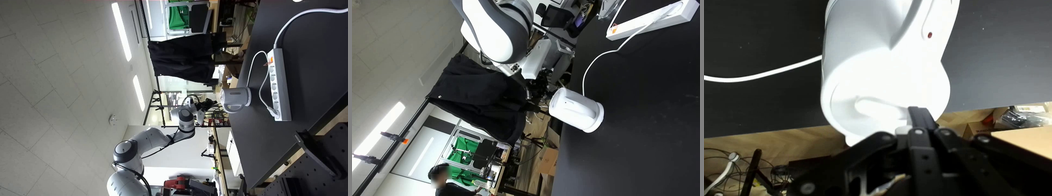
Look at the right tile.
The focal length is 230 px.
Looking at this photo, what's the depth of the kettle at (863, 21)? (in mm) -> Roughly 215mm.
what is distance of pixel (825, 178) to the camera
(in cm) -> Roughly 9.1cm from the viewpoint.
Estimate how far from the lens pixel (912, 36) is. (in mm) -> That's 179mm.
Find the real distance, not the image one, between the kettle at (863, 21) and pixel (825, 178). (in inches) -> About 6.3in.
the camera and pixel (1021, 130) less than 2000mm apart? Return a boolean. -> true
